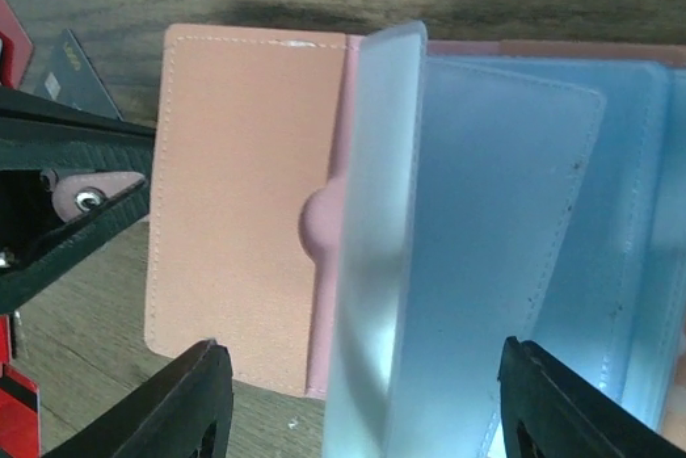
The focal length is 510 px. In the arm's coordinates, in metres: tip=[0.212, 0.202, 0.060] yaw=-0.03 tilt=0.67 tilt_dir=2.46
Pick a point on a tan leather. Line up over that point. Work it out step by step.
Tan leather: pixel (249, 96)
Where the gripper would land: (373, 366)
Offset right in the image ~ -0.055 m
Offset up in the image ~ 0.057 m
Image right, in the arm's axes = (cos(yaw), sin(yaw)) = (cos(-0.03), sin(-0.03)) = (1.000, -0.030)
Image up, in the arm's axes = (-sin(yaw), cos(yaw)) = (0.030, 1.000)
Move = offset right * image right + offset up * image up = -0.055 * (1.000, -0.030) + 0.057 * (0.030, 1.000) = (-0.053, 0.059) m
Target = tip + move = (0.212, 0.202) + (-0.053, 0.059) = (0.159, 0.261) m
Distance to move = sqrt((-0.053)**2 + 0.059**2) = 0.079 m
Already lined up (within 0.02 m)? 0.079 >= 0.02, so no
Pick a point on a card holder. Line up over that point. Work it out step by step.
Card holder: pixel (471, 154)
Where the gripper would land: (373, 366)
Offset right in the image ~ 0.013 m
Offset up in the image ~ 0.040 m
Image right, in the arm's axes = (cos(yaw), sin(yaw)) = (cos(-0.03), sin(-0.03)) = (1.000, -0.030)
Image up, in the arm's axes = (-sin(yaw), cos(yaw)) = (0.030, 1.000)
Move = offset right * image right + offset up * image up = 0.013 * (1.000, -0.030) + 0.040 * (0.030, 1.000) = (0.014, 0.040) m
Target = tip + move = (0.212, 0.202) + (0.014, 0.040) = (0.226, 0.242) m
Distance to move = sqrt(0.014**2 + 0.040**2) = 0.042 m
Already lined up (within 0.02 m)? 0.042 >= 0.02, so no
